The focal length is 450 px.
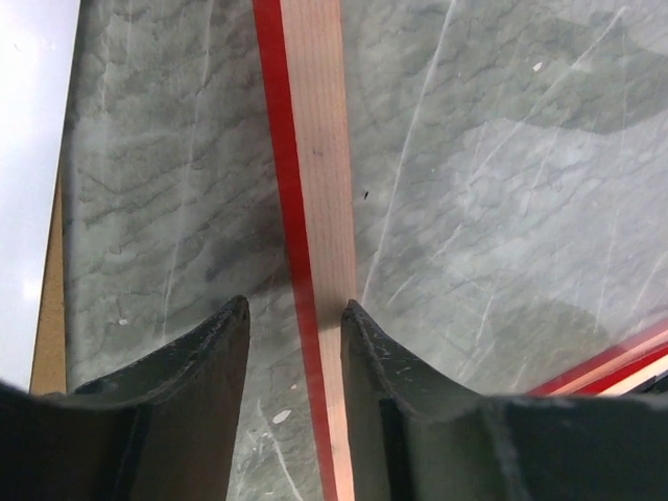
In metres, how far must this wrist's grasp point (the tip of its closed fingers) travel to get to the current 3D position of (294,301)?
0.017

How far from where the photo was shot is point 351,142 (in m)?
0.149

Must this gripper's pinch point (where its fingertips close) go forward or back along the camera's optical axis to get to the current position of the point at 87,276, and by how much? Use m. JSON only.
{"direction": "back", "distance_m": 0.022}

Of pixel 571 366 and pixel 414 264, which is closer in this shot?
pixel 414 264

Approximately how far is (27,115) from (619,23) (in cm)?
21.2

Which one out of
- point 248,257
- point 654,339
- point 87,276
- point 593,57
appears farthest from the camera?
point 654,339

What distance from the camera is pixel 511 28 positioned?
16.1 centimetres

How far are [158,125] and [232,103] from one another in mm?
21

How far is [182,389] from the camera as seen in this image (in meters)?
0.073

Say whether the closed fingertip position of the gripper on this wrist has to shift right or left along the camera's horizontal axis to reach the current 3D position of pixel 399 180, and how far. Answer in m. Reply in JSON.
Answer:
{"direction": "right", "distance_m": 0.037}

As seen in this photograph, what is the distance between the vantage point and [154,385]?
2.98 inches

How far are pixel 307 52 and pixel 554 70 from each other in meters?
0.110

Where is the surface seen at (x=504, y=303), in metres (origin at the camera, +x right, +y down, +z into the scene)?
(0.085, 0.026, 0.229)

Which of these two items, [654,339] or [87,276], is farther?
[654,339]

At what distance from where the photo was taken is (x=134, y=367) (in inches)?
3.37

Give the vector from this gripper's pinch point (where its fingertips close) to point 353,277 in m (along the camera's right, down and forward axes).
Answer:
(0.020, -0.009, 0.018)

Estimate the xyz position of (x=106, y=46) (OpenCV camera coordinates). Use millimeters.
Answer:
(-55, -50, 106)

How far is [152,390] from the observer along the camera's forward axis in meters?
0.072

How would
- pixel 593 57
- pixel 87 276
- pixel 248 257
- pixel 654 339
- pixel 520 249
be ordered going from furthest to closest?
1. pixel 654 339
2. pixel 520 249
3. pixel 593 57
4. pixel 248 257
5. pixel 87 276

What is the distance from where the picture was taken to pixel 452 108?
163 mm

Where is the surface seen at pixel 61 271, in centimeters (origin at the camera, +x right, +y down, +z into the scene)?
(-7.6, 0.6, 12.1)

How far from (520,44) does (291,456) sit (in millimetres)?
193

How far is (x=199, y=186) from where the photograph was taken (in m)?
0.132

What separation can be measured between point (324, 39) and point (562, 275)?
0.605 ft

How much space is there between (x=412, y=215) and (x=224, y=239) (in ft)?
0.242

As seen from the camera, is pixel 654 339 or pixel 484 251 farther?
pixel 654 339

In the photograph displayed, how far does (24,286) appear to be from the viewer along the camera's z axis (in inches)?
4.59
